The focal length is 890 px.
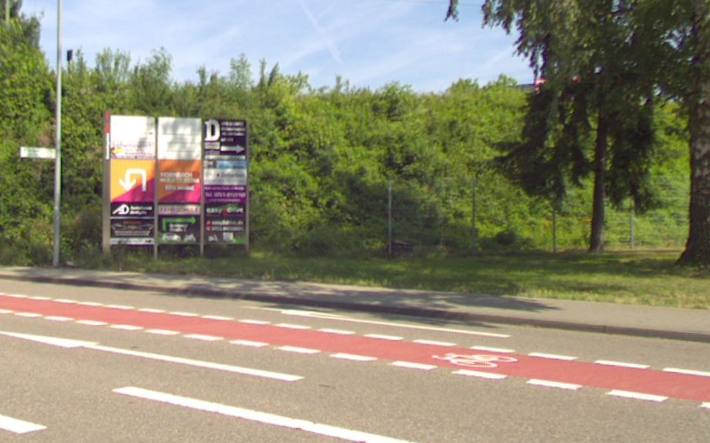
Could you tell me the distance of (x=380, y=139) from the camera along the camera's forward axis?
33.8m

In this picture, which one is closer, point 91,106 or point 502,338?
point 502,338

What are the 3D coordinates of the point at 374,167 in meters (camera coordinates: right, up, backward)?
(0.63, 1.93, -33.02)

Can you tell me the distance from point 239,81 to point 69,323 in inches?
926

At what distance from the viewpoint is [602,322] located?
1371 centimetres

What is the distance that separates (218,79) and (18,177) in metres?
10.5

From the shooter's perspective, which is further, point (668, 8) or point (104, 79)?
point (104, 79)

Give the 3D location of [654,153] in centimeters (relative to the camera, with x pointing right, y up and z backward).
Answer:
(773, 179, -2551)

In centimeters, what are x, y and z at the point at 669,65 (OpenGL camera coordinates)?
(625, 313, -1959)

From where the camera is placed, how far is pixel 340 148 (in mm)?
33424

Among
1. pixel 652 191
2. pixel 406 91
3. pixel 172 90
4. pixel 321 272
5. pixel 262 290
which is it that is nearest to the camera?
pixel 262 290

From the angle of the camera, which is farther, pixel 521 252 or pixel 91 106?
pixel 91 106

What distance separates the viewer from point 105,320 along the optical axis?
12.6 metres

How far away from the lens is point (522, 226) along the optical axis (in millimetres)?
29443

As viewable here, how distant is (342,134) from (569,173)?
390 inches

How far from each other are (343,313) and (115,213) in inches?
401

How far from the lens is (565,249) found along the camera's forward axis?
28023mm

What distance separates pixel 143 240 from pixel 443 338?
43.4 ft

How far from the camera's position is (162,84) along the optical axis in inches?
1284

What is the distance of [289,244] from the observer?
25418 millimetres

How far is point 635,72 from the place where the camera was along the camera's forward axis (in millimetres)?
23888

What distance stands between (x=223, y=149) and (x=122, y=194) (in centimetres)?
307

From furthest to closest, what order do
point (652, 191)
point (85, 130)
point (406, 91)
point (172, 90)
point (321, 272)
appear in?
point (406, 91) > point (172, 90) > point (85, 130) > point (652, 191) > point (321, 272)
